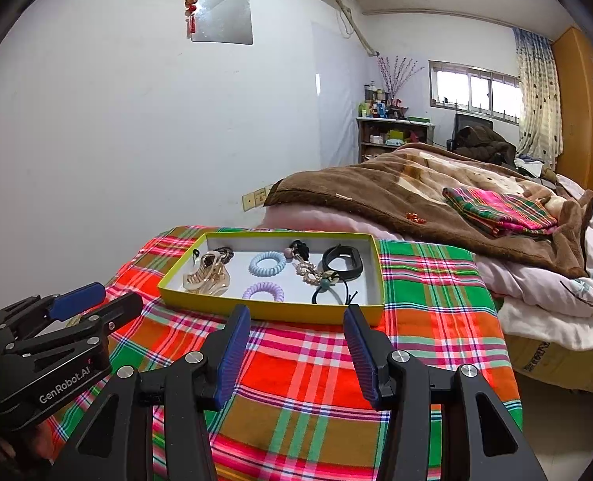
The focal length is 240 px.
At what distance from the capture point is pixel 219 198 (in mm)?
1164

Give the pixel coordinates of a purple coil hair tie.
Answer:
[263,287]

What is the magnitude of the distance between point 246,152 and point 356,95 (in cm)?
148.3

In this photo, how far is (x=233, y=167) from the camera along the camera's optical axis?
1.184 metres

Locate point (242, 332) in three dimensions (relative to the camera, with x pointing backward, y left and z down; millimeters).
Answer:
(-101, 24, 41)

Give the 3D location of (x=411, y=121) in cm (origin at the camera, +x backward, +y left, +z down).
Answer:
(-179.8, -102.7, -107.5)

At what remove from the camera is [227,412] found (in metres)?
0.162

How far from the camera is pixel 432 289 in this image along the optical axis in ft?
0.915

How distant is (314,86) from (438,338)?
177.3 centimetres

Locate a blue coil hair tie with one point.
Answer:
(267, 262)

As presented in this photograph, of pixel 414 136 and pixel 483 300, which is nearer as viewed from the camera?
pixel 483 300

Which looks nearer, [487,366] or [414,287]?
[487,366]

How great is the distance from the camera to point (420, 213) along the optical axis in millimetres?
556

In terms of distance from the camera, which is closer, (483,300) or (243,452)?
(243,452)

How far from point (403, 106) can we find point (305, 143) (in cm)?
138.5

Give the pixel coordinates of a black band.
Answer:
(341, 261)

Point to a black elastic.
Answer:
(328, 292)

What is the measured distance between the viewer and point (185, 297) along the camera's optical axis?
26.5cm

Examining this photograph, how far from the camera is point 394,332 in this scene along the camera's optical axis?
227 millimetres

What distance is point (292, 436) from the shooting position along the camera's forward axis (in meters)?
0.144

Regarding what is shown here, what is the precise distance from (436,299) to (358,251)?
129mm
